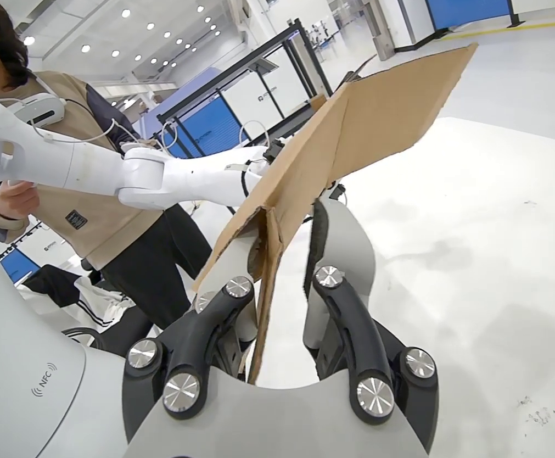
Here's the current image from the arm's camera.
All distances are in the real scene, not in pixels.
As the crow flies, the point at x=78, y=29 to the point at x=323, y=401 is 6.321 meters.
As the crow flies, the point at x=101, y=356 to the point at x=523, y=308 is 0.507 meters.
As the crow flies, the point at x=397, y=165 to the point at x=432, y=16 is 4.297 meters.
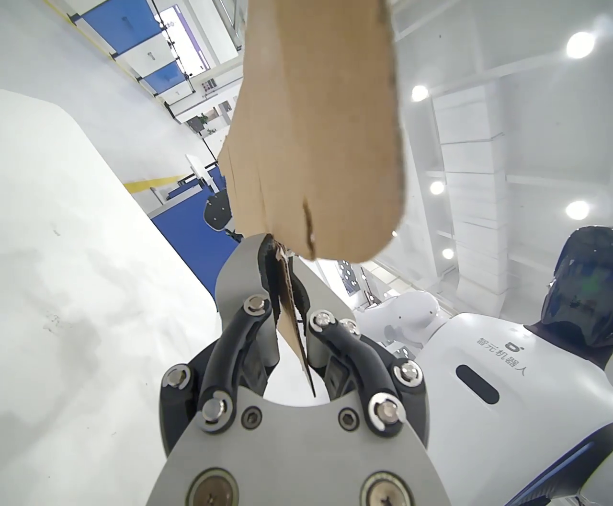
As the crow flies, the point at x=527, y=143 to the point at x=211, y=262 is 8.084 meters.
As the crow flies, the point at x=521, y=294 to the point at x=363, y=280 is 5.046 meters.
As the crow flies, the point at x=501, y=360 to the point at x=96, y=129 is 3.304 meters.
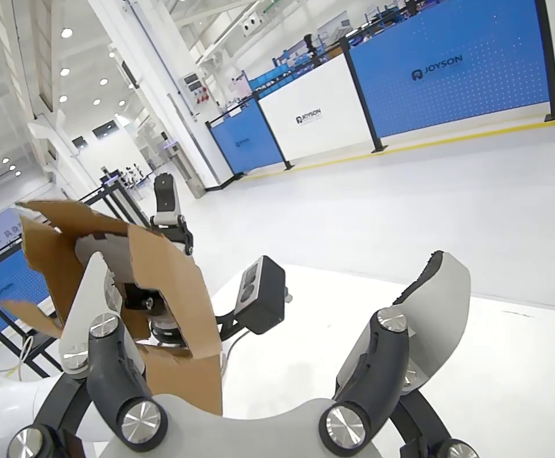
As the crow flies, the point at x=401, y=54 to the point at x=503, y=200 is 1.686 meters.
As the crow flies, the point at x=492, y=213 to the point at x=504, y=354 is 1.543 meters.
As the crow flies, the point at x=540, y=321 to the point at x=322, y=72 is 3.257 meters.
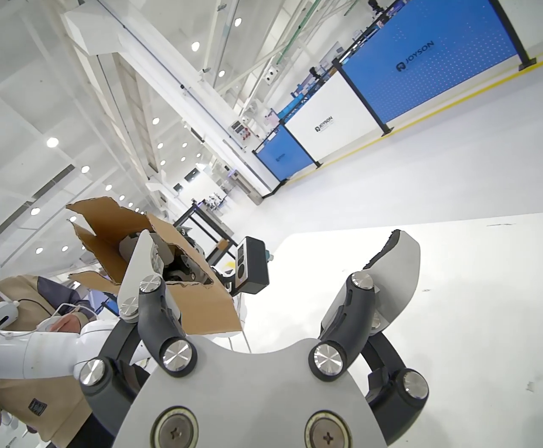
As the crow flies, the point at x=57, y=159 to the point at x=218, y=41 is 4.344 meters.
As the crow flies, the point at x=342, y=15 to the point at x=438, y=242 is 6.007 meters.
As the crow flies, the point at x=290, y=223 to the point at x=101, y=136 is 5.097 meters.
